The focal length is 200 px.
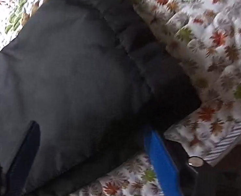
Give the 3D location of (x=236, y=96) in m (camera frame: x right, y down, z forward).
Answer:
(0.092, 0.002, 0.140)

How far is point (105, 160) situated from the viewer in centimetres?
14.8

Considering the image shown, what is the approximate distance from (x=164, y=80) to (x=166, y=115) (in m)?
0.03

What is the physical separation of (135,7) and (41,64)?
10.7 cm

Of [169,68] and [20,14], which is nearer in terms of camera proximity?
[169,68]

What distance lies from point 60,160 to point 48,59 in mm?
94

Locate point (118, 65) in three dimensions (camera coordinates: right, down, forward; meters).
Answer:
(-0.001, -0.023, 0.140)

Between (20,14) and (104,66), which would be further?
(20,14)

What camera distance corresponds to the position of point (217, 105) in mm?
143

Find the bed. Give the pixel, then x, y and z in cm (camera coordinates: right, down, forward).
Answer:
(237, 6), at (10.2, -7.2, 13.6)

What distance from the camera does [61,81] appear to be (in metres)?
0.16

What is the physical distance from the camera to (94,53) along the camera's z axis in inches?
6.01

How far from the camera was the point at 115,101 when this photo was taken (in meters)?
0.14

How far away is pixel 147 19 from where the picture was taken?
0.560 feet

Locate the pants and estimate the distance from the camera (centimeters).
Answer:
(78, 58), 15.9 centimeters

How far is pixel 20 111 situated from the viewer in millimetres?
175

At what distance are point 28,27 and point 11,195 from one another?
20.5 cm

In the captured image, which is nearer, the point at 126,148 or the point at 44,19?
the point at 126,148

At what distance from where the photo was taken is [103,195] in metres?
0.16
